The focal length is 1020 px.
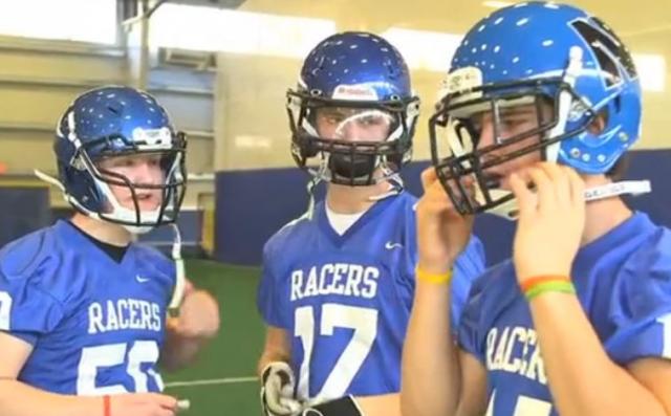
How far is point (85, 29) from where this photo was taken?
1241cm

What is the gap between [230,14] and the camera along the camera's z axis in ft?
34.3

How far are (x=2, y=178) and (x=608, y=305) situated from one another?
10164 millimetres

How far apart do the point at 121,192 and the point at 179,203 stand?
0.16 m

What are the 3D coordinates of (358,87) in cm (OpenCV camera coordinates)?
(5, -25, 210)

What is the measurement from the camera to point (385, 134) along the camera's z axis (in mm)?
2109

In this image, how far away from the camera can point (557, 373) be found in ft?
3.91

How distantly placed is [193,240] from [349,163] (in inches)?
381

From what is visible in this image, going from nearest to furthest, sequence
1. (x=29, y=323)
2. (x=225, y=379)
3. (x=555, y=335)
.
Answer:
(x=555, y=335), (x=29, y=323), (x=225, y=379)

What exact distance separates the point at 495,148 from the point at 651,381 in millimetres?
354

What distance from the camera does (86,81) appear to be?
39.3 feet

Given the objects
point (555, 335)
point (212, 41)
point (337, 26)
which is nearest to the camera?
point (555, 335)

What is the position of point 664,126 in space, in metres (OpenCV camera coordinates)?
(1.66, -0.41, 5.17)

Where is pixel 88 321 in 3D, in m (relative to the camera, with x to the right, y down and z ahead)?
(-0.49, 0.22, 2.02)

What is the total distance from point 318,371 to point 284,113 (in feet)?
23.6

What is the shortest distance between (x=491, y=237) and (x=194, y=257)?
538 cm

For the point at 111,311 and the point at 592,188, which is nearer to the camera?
the point at 592,188

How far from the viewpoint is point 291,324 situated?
2127 millimetres

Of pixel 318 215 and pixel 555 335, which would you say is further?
pixel 318 215

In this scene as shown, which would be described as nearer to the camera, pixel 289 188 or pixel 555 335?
pixel 555 335

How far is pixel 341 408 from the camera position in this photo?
191 centimetres

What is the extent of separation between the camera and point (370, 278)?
202 centimetres

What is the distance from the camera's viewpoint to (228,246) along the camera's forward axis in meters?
10.2
